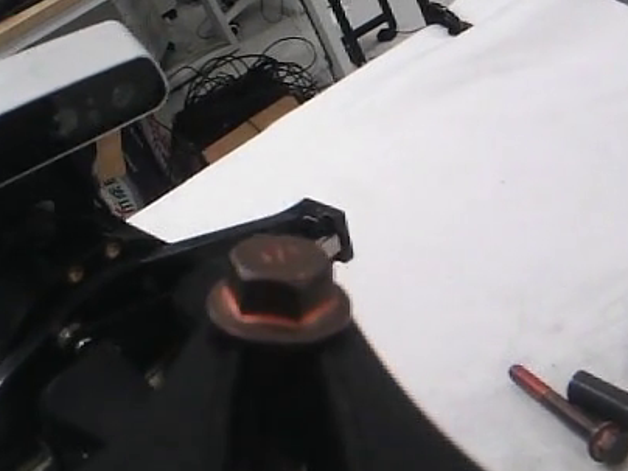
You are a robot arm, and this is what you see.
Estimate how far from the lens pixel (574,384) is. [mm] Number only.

400

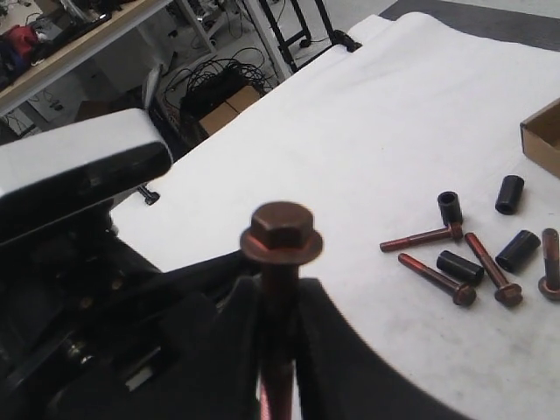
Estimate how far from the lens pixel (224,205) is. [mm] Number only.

566

